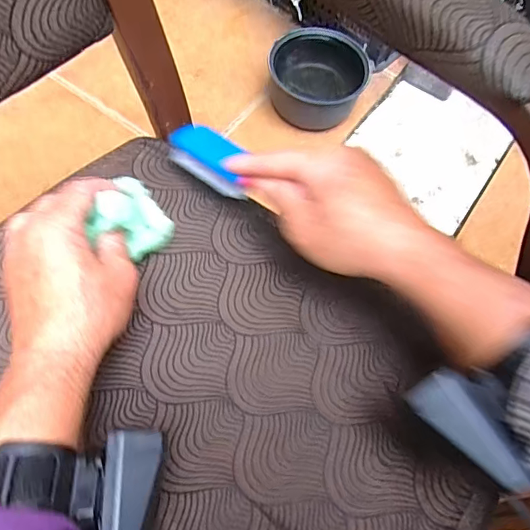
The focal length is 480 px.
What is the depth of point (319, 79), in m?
0.91
